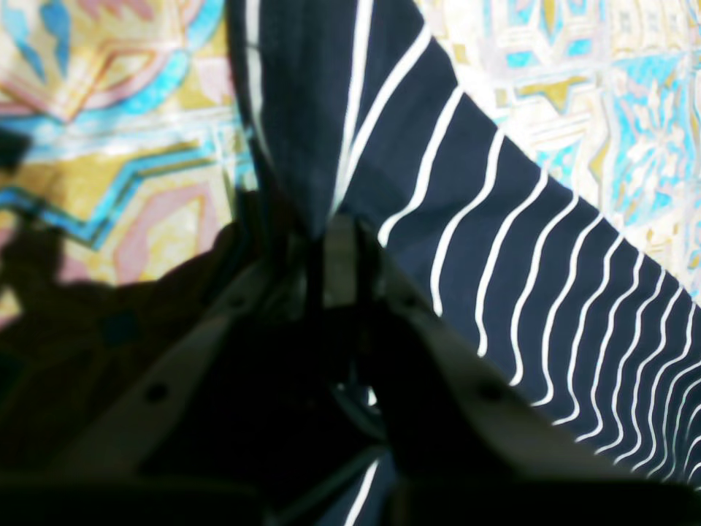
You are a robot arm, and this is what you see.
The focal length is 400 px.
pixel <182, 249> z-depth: 9.6 centimetres.
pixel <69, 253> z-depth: 8.4 centimetres.
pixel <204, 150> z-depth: 9.5 centimetres.
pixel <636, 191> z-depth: 22.0 centimetres.
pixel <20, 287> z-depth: 8.0 centimetres.
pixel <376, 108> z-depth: 12.2 centimetres.
